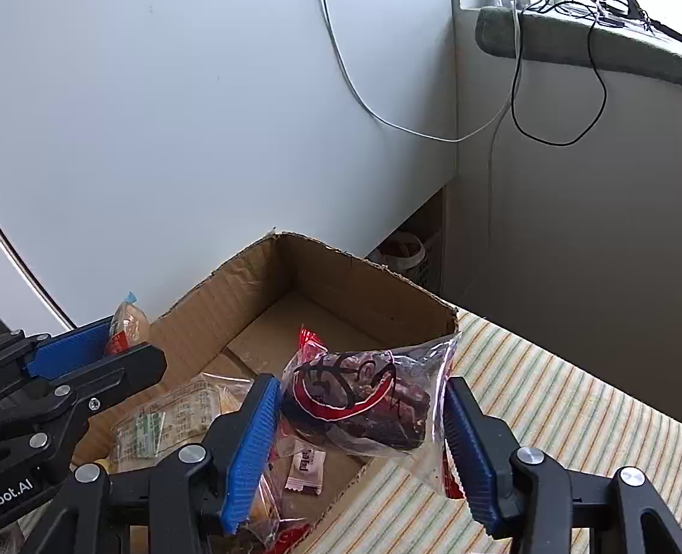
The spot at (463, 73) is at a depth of 49.9 cm.
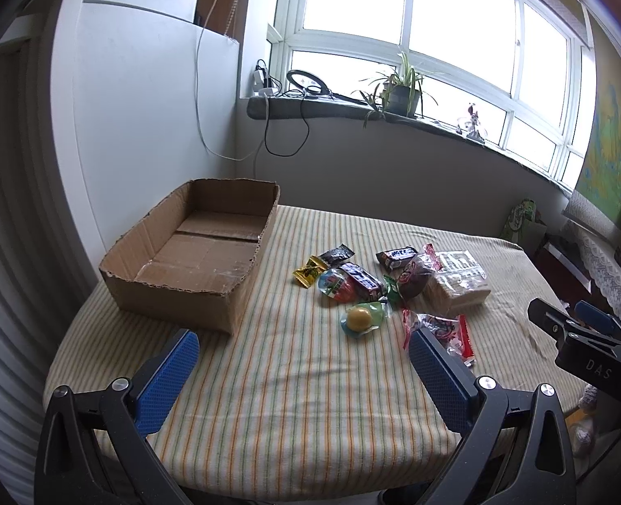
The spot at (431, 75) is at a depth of 112.2 cm.
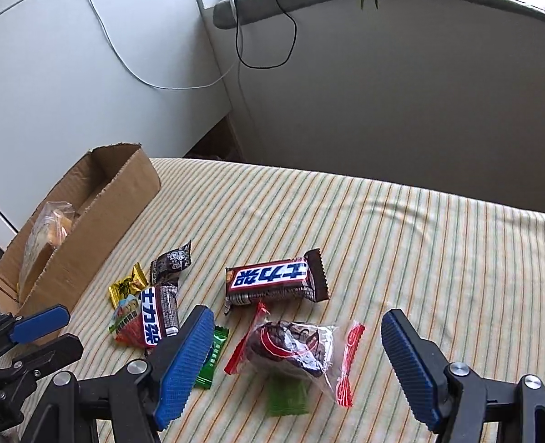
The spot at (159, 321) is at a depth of 18.8 cm.
